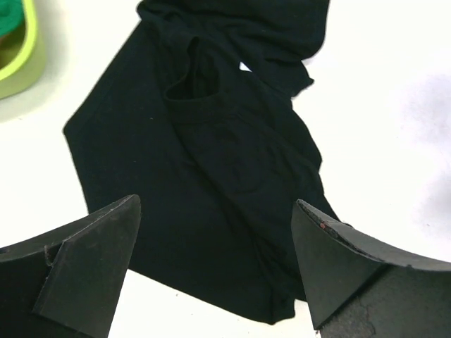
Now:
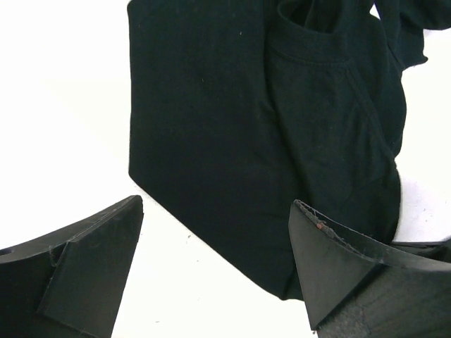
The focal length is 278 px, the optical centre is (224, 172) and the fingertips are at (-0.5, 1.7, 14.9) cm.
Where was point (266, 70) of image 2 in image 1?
[179, 137]
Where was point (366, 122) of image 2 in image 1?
[276, 145]
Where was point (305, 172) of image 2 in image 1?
[236, 204]
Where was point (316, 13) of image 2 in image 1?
[205, 82]
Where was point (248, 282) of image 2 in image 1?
[233, 316]
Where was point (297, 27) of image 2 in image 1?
[183, 101]
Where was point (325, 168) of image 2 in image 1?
[254, 194]
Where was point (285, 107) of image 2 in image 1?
[202, 159]
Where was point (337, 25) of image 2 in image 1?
[220, 85]
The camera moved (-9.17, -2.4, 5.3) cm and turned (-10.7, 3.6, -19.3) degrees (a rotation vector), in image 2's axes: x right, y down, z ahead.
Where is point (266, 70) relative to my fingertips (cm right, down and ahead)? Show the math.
In image 1: (179, 137)
Lens distortion: small
Without the rotation = (179, 137) rotated by (10.7, -3.6, 19.3) degrees = (183, 66)
Parallax in x = 183 - 266 = -83 px
Pixels from centre = 183 - 224 = -41 px
Depth = (focal length * move right - pixels from centre * move ahead) / parallax = (278 * (-9.17) - (-41) * 5.3) / (-83) = (-2549.26 - (-217.3)) / (-83) = -2331.96 / (-83) = 28.1 cm
Right of the camera = (x - centre x) * depth / focal length = (266 - 224) * 28.1 / 278 = 4.2 cm
Down from the camera = (y - centre y) * depth / focal length = (70 - 172) * 28.1 / 278 = -10.3 cm
Offset = (right, down, depth) - fingertips = (4.2, -10.3, 28.1) - (-0.5, 1.7, 14.9) = (4.7, -12.0, 13.2) cm
Is that point where the fingertips would close? no
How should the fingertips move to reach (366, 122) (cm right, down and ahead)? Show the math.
In image 1: (276, 145)
Lens distortion: small
Without the rotation = (276, 145) rotated by (10.7, -3.6, 19.3) degrees = (275, 109)
Parallax in x = 275 - 366 = -91 px
Pixels from centre = 275 - 224 = 51 px
Depth = (focal length * move right - pixels from centre * move ahead) / parallax = (278 * (-9.17) - 51 * 5.3) / (-91) = (-2549.26 - 270.3) / (-91) = -2819.56 / (-91) = 31.0 cm
Right of the camera ~ 16.1 cm
Down from the camera ~ -5.6 cm
Offset = (right, down, depth) - fingertips = (16.1, -5.6, 31.0) - (-0.5, 1.7, 14.9) = (16.6, -7.3, 16.1) cm
Is that point where the fingertips would close? no
